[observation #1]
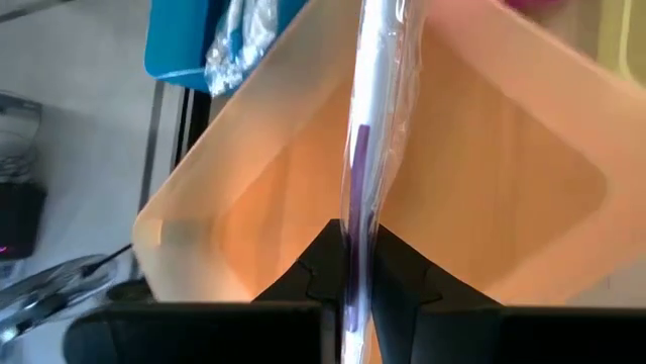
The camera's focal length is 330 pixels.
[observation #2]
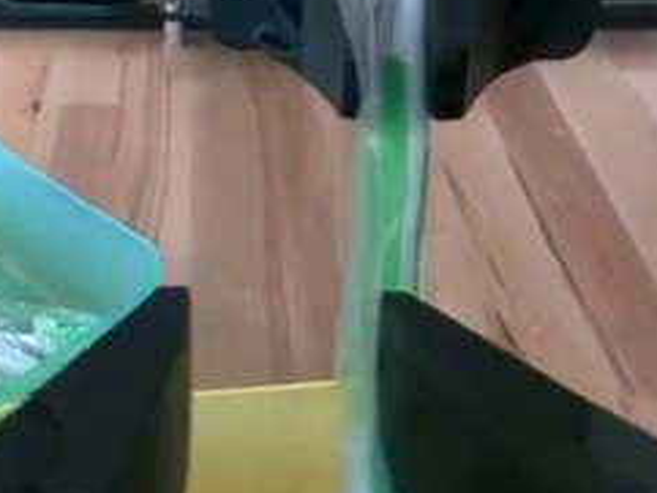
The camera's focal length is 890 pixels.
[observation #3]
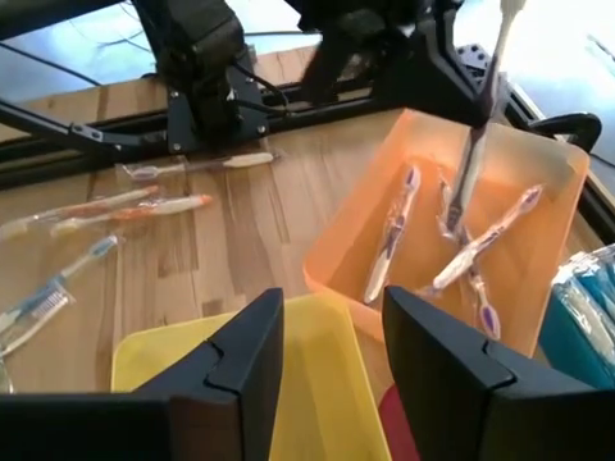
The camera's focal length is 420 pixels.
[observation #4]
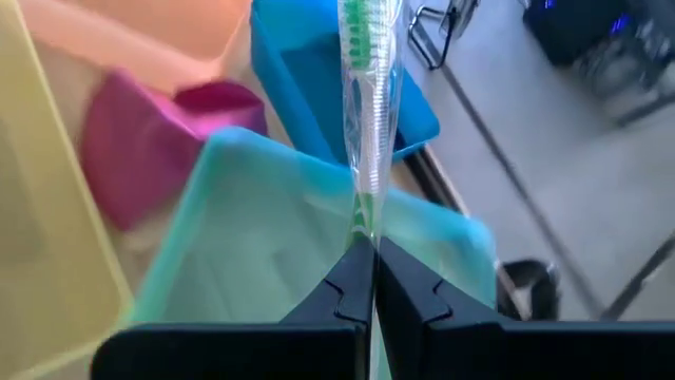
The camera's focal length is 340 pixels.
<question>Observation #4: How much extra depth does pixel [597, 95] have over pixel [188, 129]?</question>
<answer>~225.7cm</answer>
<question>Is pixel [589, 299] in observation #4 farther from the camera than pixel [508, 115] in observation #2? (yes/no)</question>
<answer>yes</answer>
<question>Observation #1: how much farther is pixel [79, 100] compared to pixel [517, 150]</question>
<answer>~188.0cm</answer>
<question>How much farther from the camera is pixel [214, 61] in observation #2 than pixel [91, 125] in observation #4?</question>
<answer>29.6cm</answer>
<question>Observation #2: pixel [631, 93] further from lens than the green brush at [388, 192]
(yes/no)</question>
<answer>yes</answer>
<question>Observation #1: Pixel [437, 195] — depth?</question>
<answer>~20.1cm</answer>
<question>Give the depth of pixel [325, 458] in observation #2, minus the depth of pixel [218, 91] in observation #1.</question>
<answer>10.5cm</answer>
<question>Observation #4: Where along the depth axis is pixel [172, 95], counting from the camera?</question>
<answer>~28.7cm</answer>
